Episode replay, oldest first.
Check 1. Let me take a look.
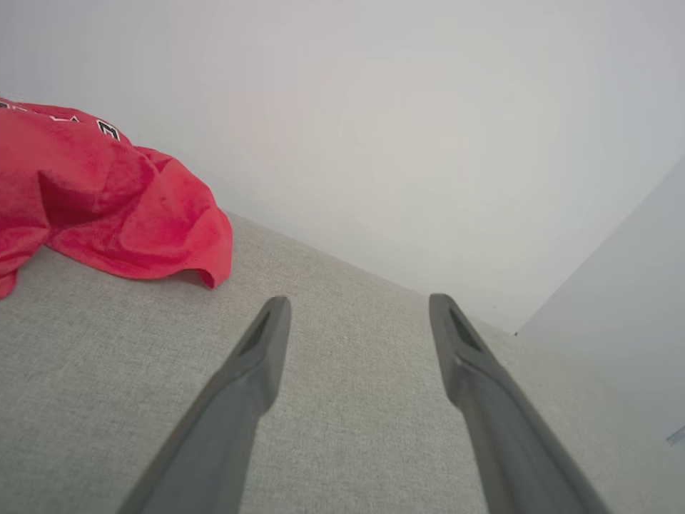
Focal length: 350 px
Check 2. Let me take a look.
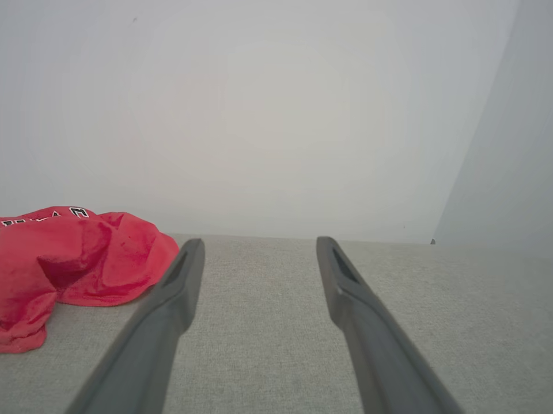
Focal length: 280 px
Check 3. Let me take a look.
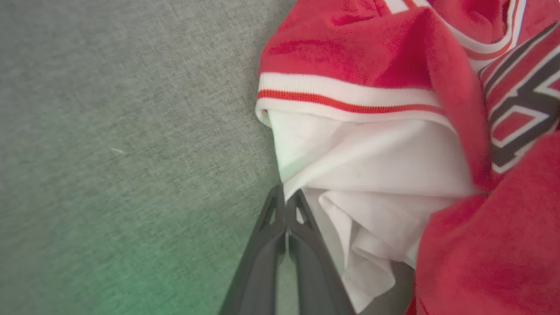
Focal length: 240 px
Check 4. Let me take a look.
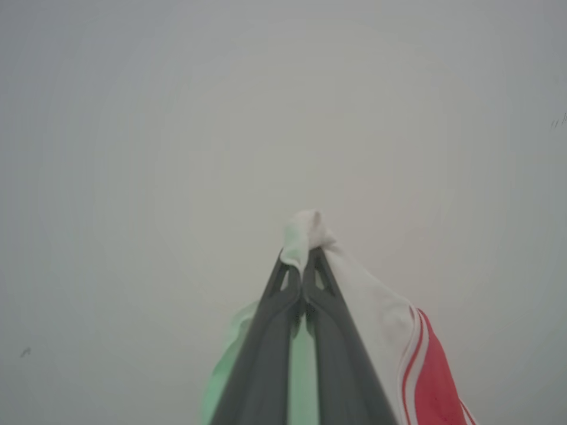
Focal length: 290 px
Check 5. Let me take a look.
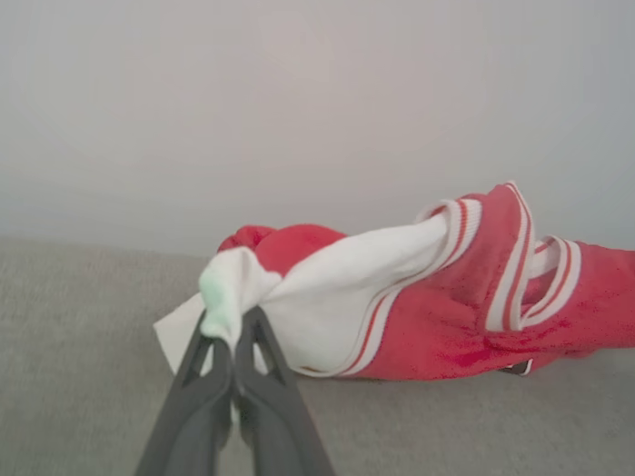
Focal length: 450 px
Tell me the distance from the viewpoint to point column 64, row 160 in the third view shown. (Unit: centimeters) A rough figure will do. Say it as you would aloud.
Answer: nine centimetres
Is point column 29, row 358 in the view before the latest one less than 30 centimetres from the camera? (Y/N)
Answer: Y
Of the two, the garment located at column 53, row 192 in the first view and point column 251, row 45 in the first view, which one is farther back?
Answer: point column 251, row 45 in the first view
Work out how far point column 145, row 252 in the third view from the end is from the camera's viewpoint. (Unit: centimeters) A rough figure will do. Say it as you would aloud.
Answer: ten centimetres
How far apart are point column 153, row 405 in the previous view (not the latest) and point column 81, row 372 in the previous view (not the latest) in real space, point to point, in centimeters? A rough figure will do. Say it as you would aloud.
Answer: five centimetres
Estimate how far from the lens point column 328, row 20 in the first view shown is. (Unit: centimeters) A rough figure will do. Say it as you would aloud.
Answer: forty-seven centimetres
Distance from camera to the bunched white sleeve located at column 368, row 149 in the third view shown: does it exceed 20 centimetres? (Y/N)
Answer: N
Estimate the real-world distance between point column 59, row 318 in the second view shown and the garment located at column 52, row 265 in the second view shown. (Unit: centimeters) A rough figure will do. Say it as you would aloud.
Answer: six centimetres
